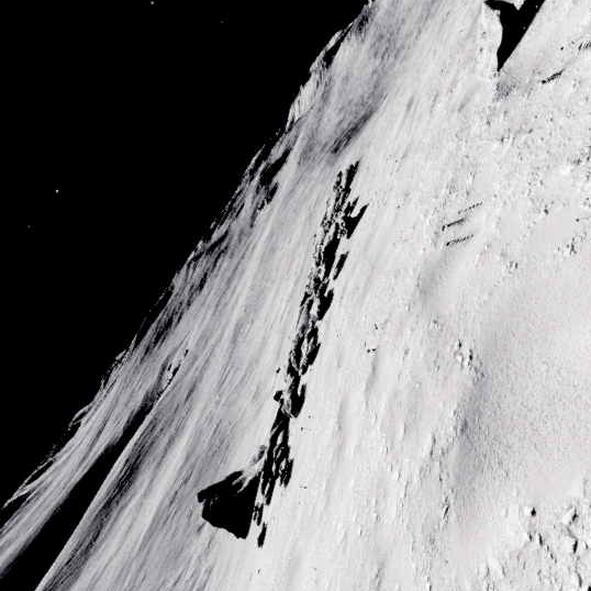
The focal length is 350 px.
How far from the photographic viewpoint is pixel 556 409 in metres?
1.47

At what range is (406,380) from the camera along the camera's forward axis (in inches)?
118

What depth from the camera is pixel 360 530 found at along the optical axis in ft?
9.54

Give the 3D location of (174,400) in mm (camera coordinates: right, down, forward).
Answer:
(-21713, 19014, 64507)

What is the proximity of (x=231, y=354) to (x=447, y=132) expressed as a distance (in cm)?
3979

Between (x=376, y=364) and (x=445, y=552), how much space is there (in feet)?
7.40

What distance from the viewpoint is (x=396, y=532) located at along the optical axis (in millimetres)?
2327

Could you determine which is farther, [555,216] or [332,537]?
[332,537]

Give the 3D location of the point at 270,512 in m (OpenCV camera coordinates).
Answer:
(-0.57, 5.20, 8.34)

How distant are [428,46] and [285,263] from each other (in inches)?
1048

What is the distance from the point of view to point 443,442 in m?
2.16

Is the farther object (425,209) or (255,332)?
(255,332)

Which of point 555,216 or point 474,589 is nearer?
point 474,589

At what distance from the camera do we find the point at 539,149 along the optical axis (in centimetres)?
247

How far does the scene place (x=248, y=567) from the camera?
9.35m

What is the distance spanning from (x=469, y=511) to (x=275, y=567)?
5.44 meters

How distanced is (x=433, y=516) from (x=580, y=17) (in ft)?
12.6

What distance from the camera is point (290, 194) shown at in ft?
244

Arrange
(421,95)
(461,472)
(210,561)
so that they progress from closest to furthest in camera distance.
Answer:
1. (461,472)
2. (421,95)
3. (210,561)

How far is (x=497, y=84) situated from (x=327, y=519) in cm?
524

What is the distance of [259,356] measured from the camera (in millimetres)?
29490

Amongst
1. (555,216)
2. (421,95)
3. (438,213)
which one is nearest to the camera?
(555,216)

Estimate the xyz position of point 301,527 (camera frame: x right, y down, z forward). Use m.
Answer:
(0.10, 3.30, 4.91)
